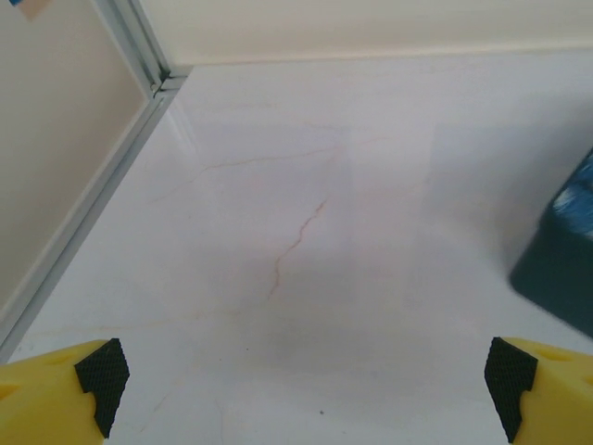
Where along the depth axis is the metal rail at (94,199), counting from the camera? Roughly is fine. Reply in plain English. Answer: It's roughly 36cm from the lens.
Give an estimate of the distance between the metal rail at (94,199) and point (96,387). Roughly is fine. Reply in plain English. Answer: Around 32cm, point to point.
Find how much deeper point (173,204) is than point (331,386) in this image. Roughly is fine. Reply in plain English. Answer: Something like 11cm.
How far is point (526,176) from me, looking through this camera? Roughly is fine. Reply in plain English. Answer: About 29cm from the camera.
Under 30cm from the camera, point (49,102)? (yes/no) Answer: No
